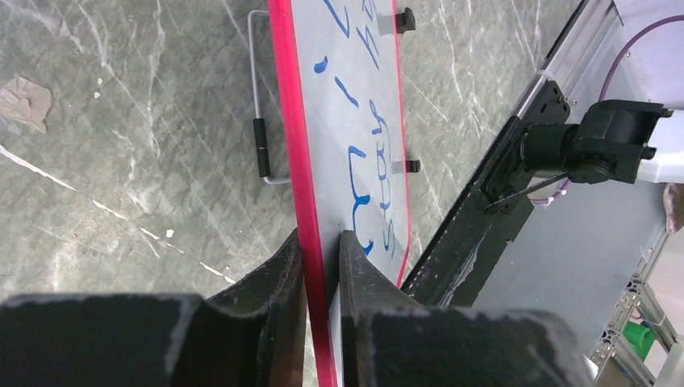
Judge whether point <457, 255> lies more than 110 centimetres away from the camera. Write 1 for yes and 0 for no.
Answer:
0
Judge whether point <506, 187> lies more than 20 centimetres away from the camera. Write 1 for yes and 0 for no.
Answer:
1
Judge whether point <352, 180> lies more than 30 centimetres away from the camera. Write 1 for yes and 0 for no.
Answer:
0
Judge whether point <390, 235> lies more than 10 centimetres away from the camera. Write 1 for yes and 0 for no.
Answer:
1
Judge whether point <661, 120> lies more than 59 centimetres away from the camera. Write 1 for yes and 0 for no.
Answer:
0
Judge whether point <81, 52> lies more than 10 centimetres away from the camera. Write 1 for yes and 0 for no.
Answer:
1
